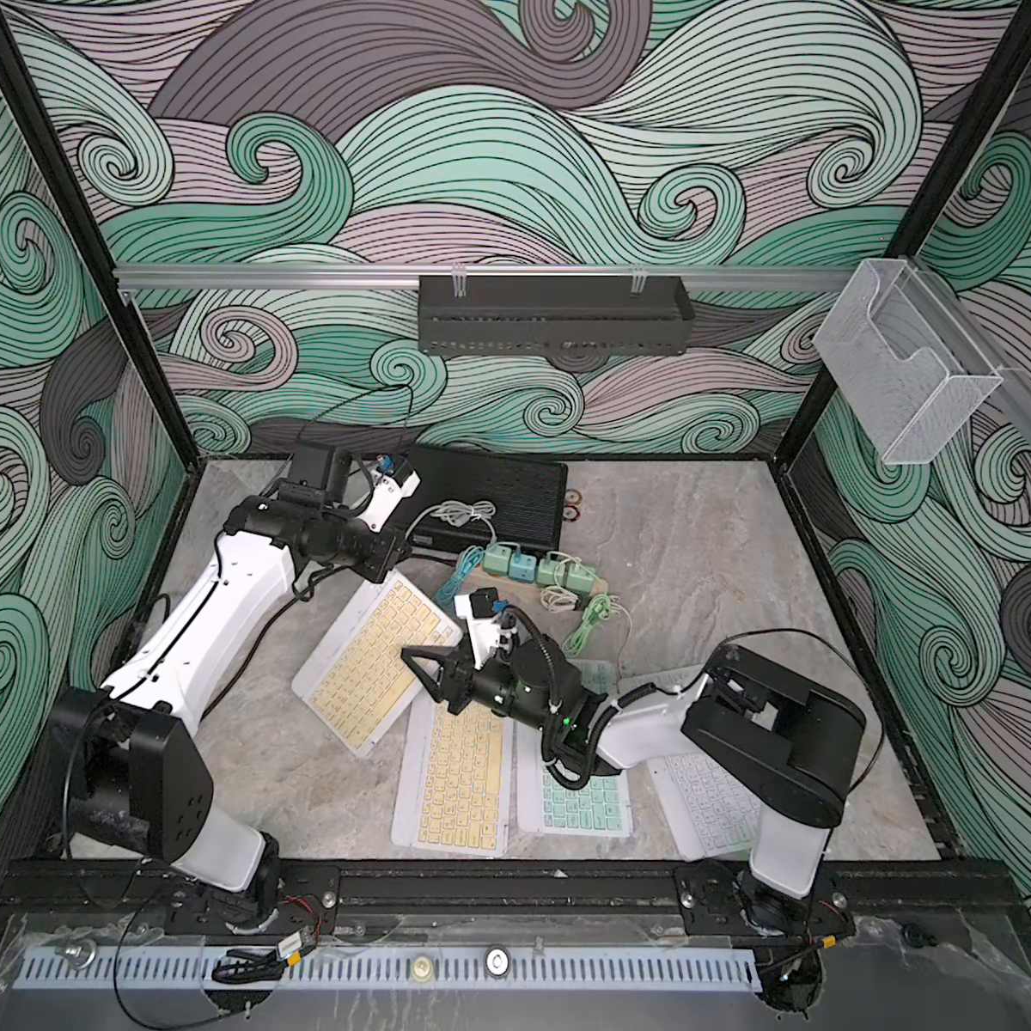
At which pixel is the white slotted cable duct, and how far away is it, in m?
(33, 966), 0.710 m
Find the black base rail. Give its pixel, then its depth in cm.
(45, 890), 77.0 cm
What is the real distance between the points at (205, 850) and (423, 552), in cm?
60.5
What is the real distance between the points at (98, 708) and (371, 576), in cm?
33.7
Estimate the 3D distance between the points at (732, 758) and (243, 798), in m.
0.64
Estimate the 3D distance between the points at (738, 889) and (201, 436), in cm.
115.0
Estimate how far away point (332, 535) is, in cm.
67.6
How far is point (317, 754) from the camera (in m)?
0.87
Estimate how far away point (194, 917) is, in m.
0.73
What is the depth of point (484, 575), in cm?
101.8
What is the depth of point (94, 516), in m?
0.97
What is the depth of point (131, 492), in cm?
107.4
